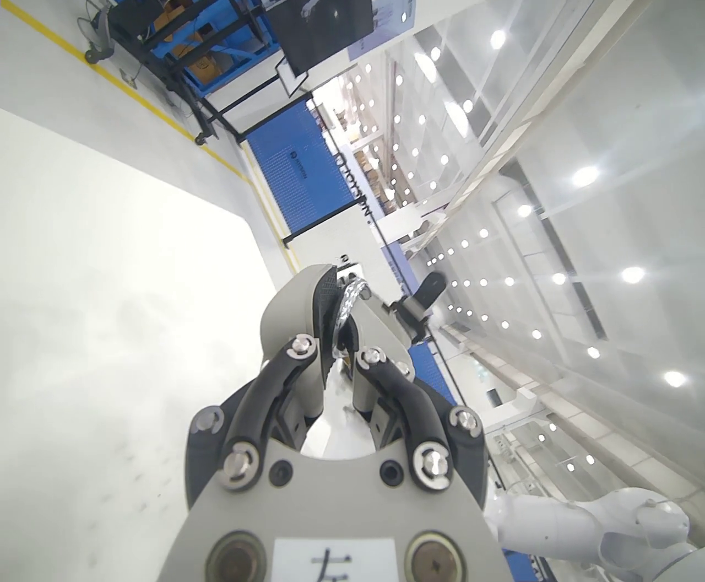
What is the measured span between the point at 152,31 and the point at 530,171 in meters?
5.936

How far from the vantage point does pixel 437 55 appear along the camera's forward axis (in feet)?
17.488

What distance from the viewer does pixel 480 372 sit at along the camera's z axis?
22.590 feet

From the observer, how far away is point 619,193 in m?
3.585

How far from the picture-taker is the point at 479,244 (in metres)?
7.023

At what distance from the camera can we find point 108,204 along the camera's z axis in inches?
11.92

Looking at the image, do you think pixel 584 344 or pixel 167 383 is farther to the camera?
pixel 584 344

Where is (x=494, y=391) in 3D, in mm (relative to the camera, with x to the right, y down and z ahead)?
(4036, 2617, 6800)

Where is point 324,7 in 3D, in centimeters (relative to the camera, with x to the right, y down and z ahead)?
(-13.5, -214.4, 184.1)

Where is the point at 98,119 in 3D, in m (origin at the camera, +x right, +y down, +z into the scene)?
(-1.237, -0.873, 1.228)

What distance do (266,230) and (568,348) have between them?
690.8 centimetres

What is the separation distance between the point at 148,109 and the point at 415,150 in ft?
23.694

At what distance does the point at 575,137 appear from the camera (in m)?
3.846

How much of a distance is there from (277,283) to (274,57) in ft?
7.395

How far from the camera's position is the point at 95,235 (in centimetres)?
27.0

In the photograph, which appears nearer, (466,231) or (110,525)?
(110,525)

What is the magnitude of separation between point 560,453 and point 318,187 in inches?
316.69

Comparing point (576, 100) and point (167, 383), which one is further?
point (576, 100)

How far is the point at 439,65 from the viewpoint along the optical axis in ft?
17.767

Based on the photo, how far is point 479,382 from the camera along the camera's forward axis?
6874 millimetres

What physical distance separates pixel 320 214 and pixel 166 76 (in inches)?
73.18

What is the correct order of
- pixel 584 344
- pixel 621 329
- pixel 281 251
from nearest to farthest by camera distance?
pixel 281 251 < pixel 621 329 < pixel 584 344

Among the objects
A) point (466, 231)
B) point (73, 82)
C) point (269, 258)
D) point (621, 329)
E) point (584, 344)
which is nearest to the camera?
point (73, 82)
